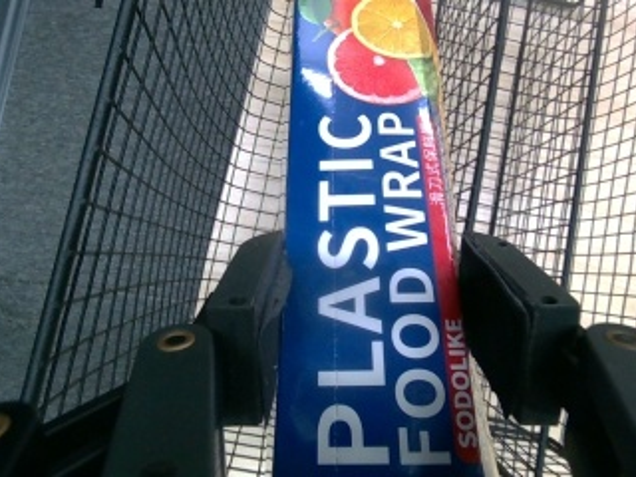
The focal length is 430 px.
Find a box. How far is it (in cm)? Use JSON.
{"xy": [374, 388], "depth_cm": 8.7}
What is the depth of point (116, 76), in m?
0.11
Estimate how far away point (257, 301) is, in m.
0.08
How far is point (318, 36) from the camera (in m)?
0.15
